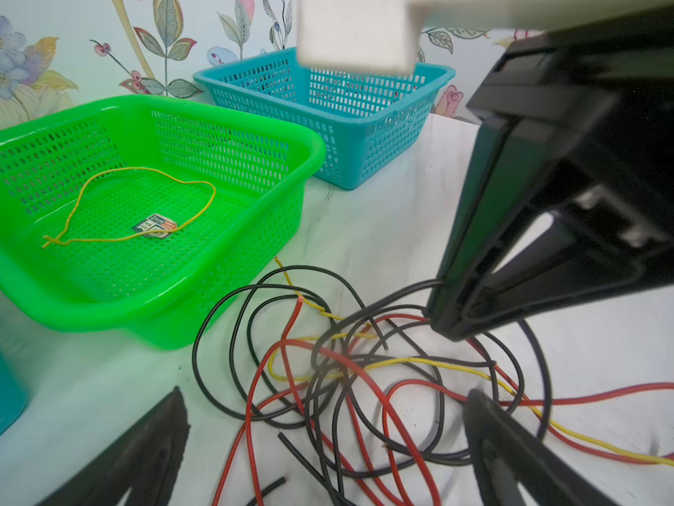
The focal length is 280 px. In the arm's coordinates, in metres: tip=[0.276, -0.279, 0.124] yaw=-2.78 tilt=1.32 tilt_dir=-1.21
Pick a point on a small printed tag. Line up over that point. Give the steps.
Small printed tag: pixel (155, 227)
Going straight down, the gripper lands at: (330, 488)
Offset right in the picture ≈ -0.207 m
Offset up in the picture ≈ 0.234 m
Picture right, in the arm's axes = (cos(yaw), sin(yaw)) = (cos(-2.78), sin(-2.78)) = (-0.935, -0.354)
Picture up, in the arm's axes = (-sin(yaw), cos(yaw)) = (0.354, -0.935)
Move = offset right * picture right + offset up * picture up = -0.207 * (-0.935, -0.354) + 0.234 * (0.354, -0.935) = (0.276, -0.146) m
New position = tip + move = (0.276, -0.279) + (0.276, -0.146) = (0.552, -0.425) m
Distance to move = sqrt(0.276^2 + (-0.146)^2) = 0.312 m
Lined up already (within 0.02 m)? 0.312 >= 0.02, so no
